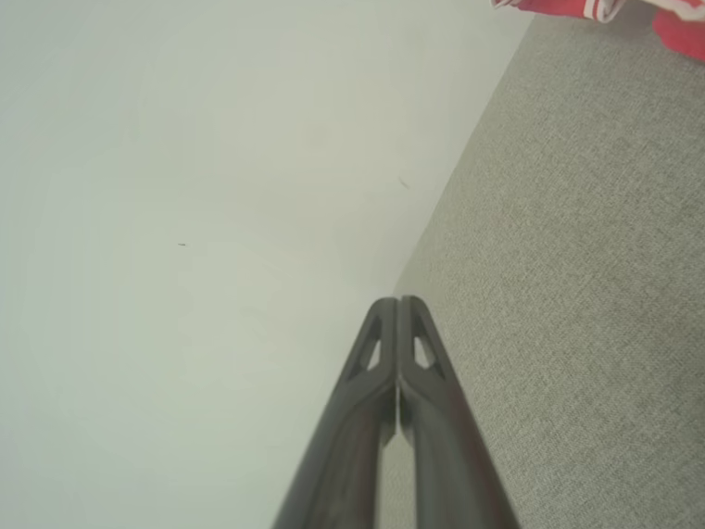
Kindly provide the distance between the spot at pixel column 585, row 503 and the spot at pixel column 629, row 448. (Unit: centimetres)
Approximately 3.1 cm.
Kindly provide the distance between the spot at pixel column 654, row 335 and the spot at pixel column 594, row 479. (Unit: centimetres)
Approximately 6.3 cm.
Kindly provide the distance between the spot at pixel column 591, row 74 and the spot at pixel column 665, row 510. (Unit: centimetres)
Approximately 24.2 cm.
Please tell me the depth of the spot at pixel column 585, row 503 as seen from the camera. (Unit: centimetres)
Approximately 16.6 cm.
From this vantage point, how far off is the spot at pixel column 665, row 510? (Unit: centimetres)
Approximately 13.5 cm.
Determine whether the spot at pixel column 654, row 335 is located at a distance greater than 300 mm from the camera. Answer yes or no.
No.
